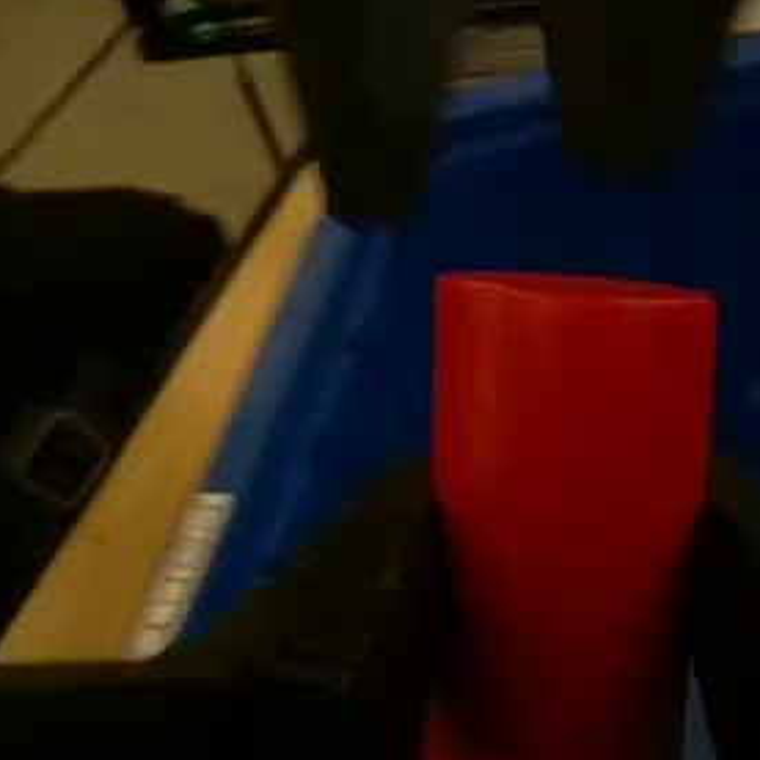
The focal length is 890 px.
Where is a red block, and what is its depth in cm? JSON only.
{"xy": [574, 353], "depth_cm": 8.6}
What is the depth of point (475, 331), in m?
0.091
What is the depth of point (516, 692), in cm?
9.0
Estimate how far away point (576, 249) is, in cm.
28.7
